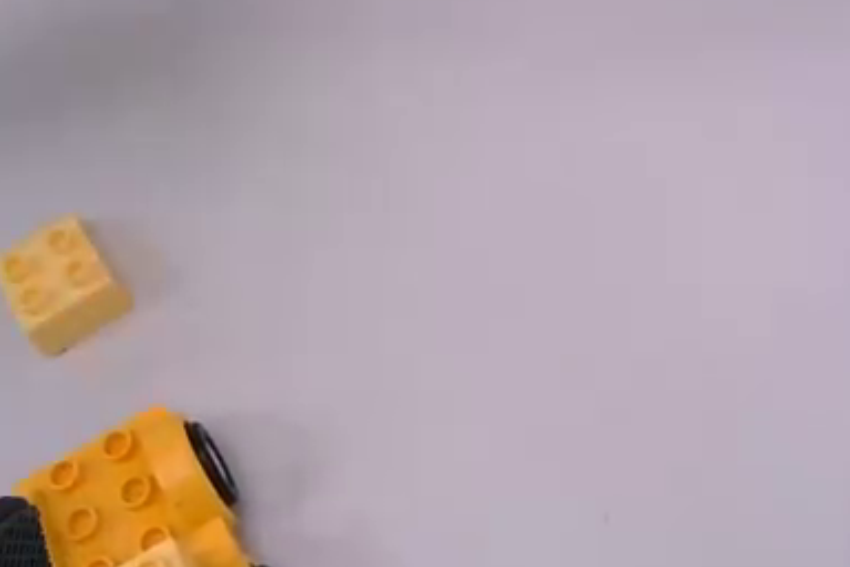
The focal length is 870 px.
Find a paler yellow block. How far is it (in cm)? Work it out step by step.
Pixel: (63, 291)
Endpoints: (29, 238), (90, 333)
Size in the image = √((90 − 29)² + (333 − 238)²) = 113 px
Real size ≈ 4.0 cm
Depth = focal length × real size ÷ size in the image = 870 × 4.0 ÷ 113 = 30.8 cm
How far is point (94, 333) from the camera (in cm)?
29.4
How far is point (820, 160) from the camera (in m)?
0.310
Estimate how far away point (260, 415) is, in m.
0.272
